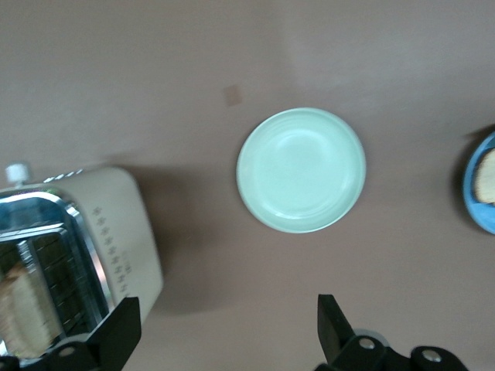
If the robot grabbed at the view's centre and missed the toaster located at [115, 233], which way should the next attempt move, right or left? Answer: left
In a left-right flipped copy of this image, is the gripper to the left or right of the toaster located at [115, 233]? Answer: left
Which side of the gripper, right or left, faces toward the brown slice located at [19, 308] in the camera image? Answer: left
